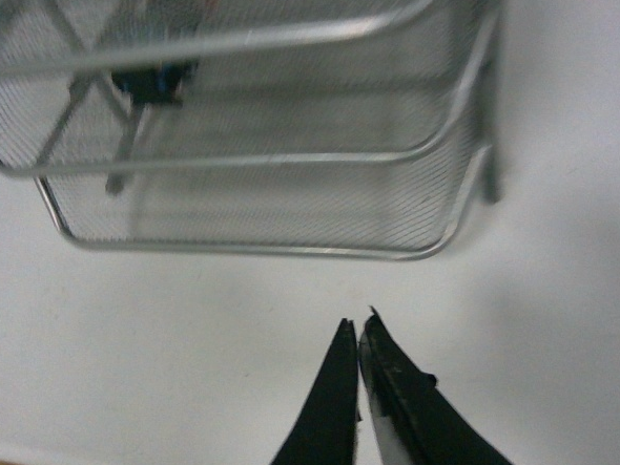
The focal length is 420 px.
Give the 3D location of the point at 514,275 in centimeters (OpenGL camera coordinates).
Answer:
(10.7, -2.3, -21.9)

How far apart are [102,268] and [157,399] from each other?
103mm

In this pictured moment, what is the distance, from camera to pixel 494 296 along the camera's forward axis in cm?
21.7

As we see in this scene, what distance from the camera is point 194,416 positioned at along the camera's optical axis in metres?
0.227

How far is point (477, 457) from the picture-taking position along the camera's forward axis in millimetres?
61

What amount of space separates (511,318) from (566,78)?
0.163 metres

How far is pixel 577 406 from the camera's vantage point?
0.188m

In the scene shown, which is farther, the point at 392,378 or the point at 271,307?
the point at 271,307

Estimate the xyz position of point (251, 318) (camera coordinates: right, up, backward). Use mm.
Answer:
(-34, -50, -243)

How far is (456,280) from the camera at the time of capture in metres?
0.225

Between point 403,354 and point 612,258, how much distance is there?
186 millimetres

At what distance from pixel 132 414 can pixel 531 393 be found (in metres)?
0.211

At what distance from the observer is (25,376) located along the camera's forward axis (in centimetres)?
26.4

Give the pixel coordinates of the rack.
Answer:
(286, 176)

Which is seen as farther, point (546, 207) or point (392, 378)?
point (546, 207)

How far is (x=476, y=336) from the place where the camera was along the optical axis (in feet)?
0.692

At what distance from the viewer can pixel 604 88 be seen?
255 millimetres

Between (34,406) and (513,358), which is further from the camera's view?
(34,406)
